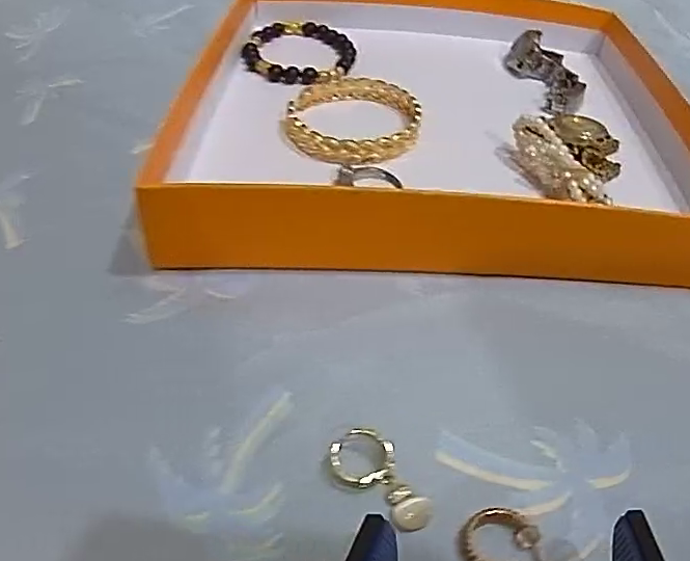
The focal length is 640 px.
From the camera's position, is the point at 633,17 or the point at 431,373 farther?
the point at 633,17

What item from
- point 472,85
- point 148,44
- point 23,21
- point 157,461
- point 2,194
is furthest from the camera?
point 23,21

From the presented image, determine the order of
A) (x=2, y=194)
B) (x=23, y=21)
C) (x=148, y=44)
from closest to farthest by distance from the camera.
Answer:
(x=2, y=194) < (x=148, y=44) < (x=23, y=21)

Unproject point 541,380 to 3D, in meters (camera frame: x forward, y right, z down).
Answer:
(0.171, 0.055, 0.028)

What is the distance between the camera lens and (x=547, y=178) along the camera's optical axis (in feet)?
0.76

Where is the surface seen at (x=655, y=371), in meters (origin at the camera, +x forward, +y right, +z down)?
(0.174, 0.092, 0.026)

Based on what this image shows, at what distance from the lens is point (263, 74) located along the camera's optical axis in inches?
11.79

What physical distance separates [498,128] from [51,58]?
0.25 m

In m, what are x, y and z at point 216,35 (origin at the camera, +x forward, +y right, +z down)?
(0.265, -0.061, -0.107)

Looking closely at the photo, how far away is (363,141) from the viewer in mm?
241

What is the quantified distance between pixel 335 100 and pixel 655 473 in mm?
207

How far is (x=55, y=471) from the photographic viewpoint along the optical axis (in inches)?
5.85

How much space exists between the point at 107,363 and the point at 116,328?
0.50 inches

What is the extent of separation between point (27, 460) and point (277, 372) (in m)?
0.07

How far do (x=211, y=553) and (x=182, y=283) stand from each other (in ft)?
0.29

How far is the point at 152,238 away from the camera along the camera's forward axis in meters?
0.19

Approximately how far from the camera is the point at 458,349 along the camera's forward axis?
179 millimetres

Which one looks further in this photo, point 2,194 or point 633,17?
point 633,17

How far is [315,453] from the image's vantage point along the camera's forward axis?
0.15m

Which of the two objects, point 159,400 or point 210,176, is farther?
point 210,176

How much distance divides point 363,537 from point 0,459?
10.7 cm

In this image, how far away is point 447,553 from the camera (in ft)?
0.44

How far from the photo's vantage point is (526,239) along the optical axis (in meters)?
0.19
